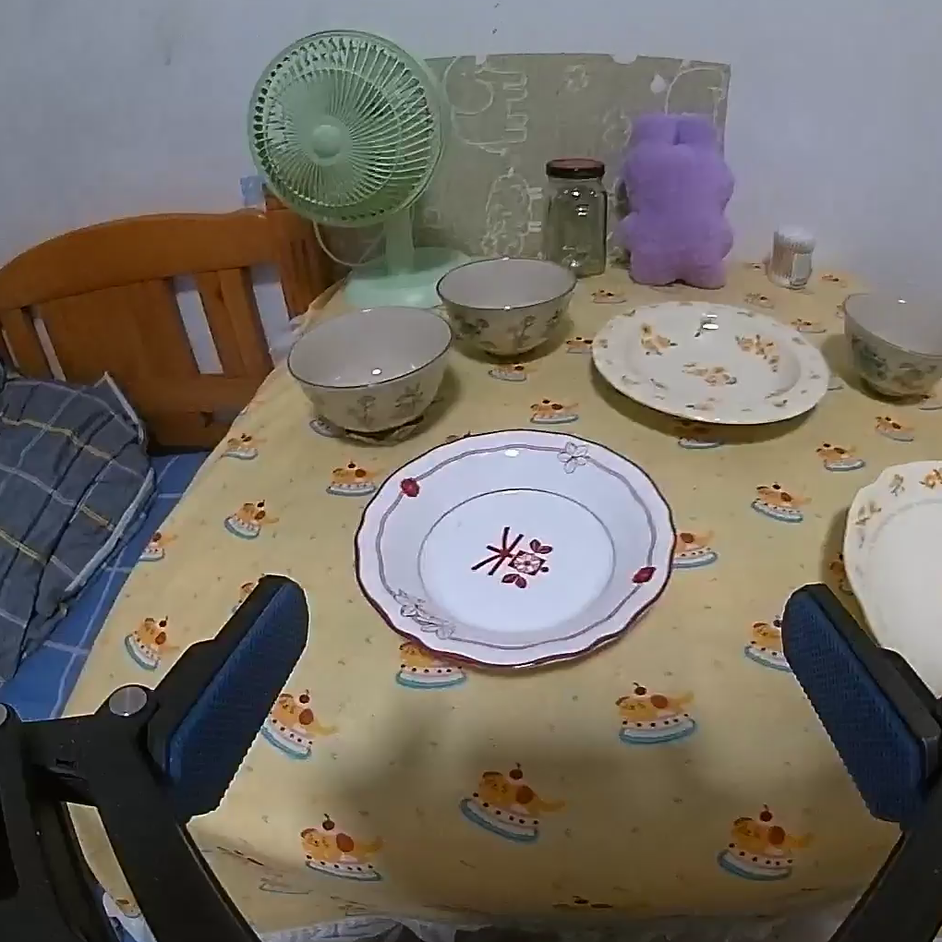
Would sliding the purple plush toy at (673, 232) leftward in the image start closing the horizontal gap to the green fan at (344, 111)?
Yes
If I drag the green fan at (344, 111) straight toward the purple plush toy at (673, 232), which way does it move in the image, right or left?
Right
